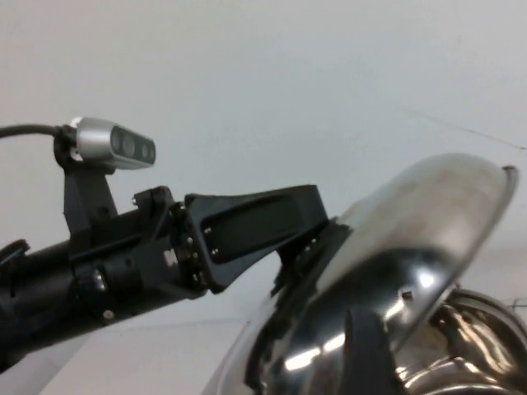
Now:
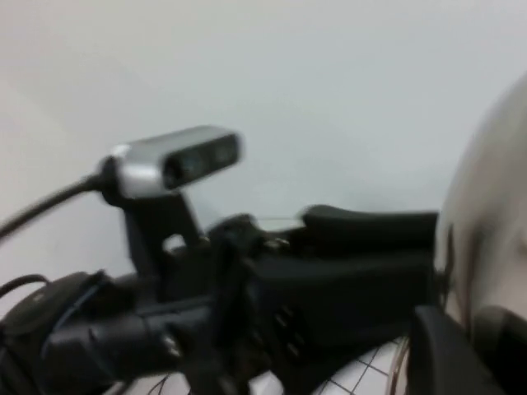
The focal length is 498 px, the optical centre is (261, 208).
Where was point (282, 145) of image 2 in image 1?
hidden
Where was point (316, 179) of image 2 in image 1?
hidden
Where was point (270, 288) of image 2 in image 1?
moved
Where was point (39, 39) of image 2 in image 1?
out of view
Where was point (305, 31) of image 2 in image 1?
[208, 137]
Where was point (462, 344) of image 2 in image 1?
on the gripper
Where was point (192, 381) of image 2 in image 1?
moved
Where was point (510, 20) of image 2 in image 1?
[357, 138]
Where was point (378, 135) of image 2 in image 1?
hidden
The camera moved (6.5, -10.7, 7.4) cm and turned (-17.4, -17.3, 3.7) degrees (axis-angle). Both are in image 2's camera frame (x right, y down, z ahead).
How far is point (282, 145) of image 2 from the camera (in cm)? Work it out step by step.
Same point in image 1: hidden, so can't triangulate
Depth by eye ≈ 77.2 cm
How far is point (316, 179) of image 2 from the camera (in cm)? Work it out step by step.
Same point in image 1: hidden, so can't triangulate
Depth by eye ≈ 80.6 cm
